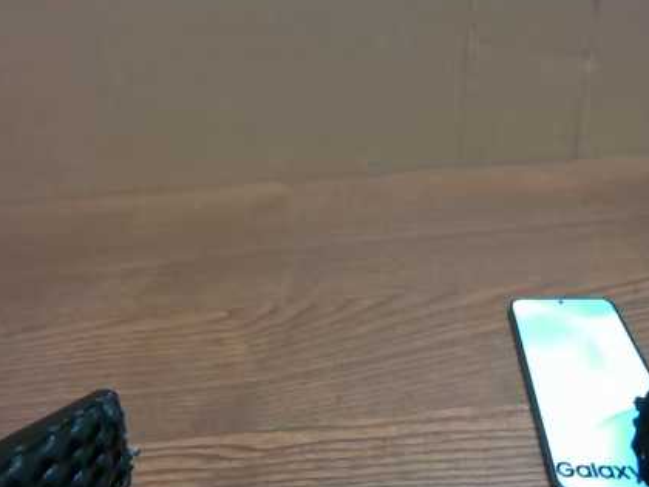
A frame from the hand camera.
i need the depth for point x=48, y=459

0.076 m.

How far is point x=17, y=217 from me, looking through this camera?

0.586 m.

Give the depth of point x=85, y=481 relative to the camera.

0.086 m.

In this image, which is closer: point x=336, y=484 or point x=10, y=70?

Point x=336, y=484.

